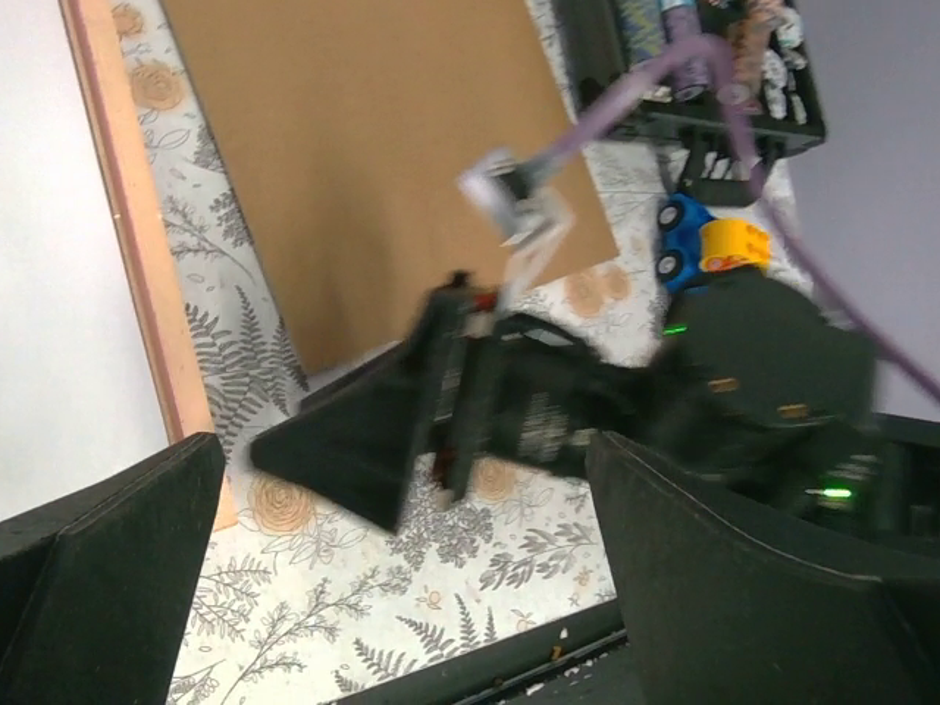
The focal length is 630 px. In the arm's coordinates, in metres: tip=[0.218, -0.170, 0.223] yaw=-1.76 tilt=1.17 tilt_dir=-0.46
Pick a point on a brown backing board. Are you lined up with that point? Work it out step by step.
Brown backing board: at (364, 94)
Spot straight below the gripper: (191, 471)
Error right in the picture: about 0.091 m
Error up in the picture: about 0.251 m
Picture right, in the arm's axes = (cos(yaw), sin(yaw)) = (cos(-1.76), sin(-1.76)) = (-0.188, -0.982)
Picture up, in the arm's axes = (-sin(yaw), cos(yaw)) = (0.982, -0.188)
Move = error right * picture right + error up * picture up = 0.091 * (-0.188, -0.982) + 0.251 * (0.982, -0.188) = (0.229, -0.137) m
Target = tip + move = (0.218, -0.170) + (0.229, -0.137) = (0.447, -0.307) m
Length of the move = sqrt(0.229^2 + (-0.137)^2) = 0.267 m
Lined up (within 0.02 m)? 0.267 >= 0.02, so no
